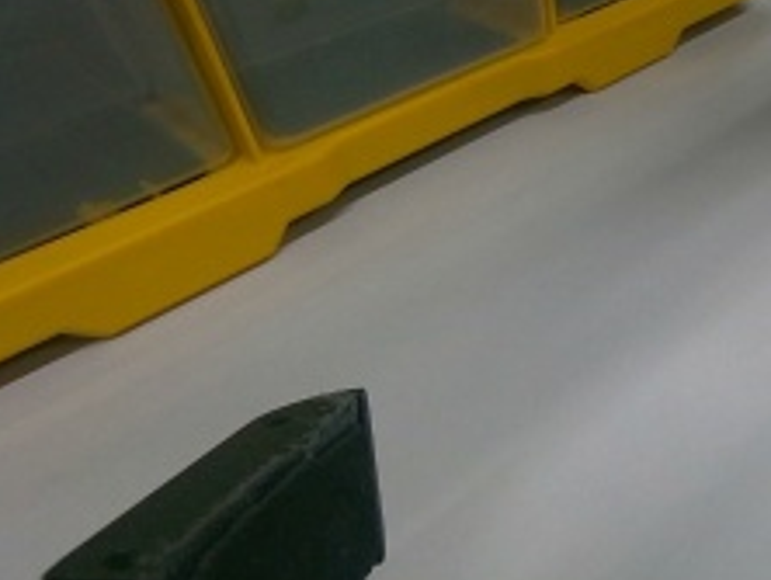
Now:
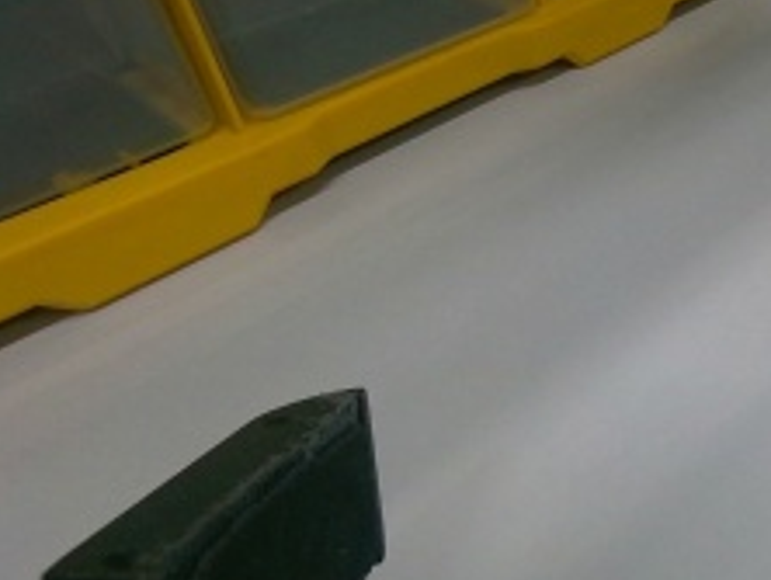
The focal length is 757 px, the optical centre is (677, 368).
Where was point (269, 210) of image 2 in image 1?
[284, 237]
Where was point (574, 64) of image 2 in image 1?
[585, 89]
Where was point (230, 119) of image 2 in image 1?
[249, 149]
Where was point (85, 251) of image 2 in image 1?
[106, 279]
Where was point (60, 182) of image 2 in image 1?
[83, 212]
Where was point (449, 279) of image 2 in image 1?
[460, 303]
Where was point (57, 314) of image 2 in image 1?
[79, 342]
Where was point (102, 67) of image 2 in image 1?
[125, 101]
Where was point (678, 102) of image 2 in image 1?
[688, 126]
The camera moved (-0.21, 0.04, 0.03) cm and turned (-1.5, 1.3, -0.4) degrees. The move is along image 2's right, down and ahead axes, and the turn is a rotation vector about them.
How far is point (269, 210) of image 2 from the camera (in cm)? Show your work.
In image 1: (284, 237)
Lens distortion: small
With the camera's turn undone = (284, 237) rotated by (1.5, -1.3, 0.4) degrees = (261, 212)
Shift in x = 261 − 269 = -8 px, too small to triangulate
Depth ≈ 23.6 cm
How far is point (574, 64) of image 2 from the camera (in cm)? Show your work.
In image 1: (585, 89)
Lens distortion: small
With the camera's turn undone = (585, 89) rotated by (1.5, -1.3, 0.4) degrees = (569, 65)
Shift in x = 569 − 574 = -5 px, too small to triangulate
Depth ≈ 30.4 cm
